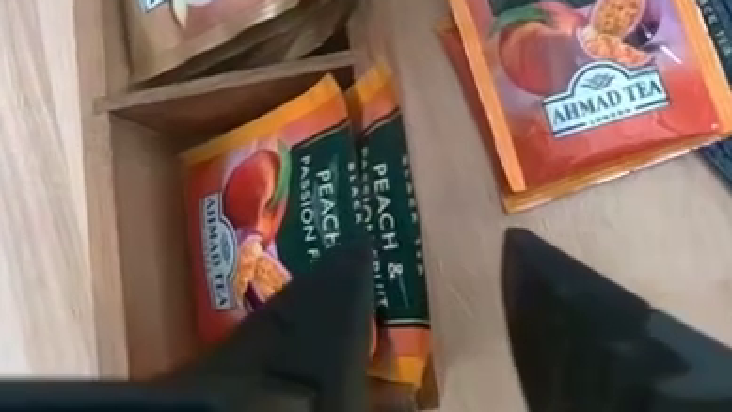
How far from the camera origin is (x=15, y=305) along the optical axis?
0.208 metres

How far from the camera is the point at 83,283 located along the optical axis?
20.4 centimetres

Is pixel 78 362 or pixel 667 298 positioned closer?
pixel 667 298

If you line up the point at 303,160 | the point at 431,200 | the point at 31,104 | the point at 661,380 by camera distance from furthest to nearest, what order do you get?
the point at 31,104, the point at 431,200, the point at 303,160, the point at 661,380

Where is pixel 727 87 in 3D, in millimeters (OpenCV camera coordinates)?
(100, -33, 162)

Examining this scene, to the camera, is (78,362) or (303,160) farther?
(78,362)

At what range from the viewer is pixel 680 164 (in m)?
0.174

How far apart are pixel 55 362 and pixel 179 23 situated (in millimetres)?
120

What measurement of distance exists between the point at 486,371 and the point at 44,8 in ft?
0.639

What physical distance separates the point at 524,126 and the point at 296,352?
0.127 m

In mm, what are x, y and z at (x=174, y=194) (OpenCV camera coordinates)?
(-55, -4, 178)

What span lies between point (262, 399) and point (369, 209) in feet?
0.334

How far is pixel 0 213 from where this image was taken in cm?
21.2

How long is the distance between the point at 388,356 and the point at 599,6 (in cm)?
11.4

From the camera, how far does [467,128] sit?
186 mm

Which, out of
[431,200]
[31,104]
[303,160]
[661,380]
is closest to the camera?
[661,380]

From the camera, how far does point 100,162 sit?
16.3 centimetres

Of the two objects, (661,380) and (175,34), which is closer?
(661,380)

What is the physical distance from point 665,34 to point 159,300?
15.7cm

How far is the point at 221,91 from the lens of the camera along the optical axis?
15.6 cm

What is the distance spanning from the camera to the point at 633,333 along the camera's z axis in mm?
68

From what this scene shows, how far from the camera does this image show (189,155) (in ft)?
0.588

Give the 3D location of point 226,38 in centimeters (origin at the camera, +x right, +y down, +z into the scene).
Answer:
(-3.5, -4.2, 15.1)
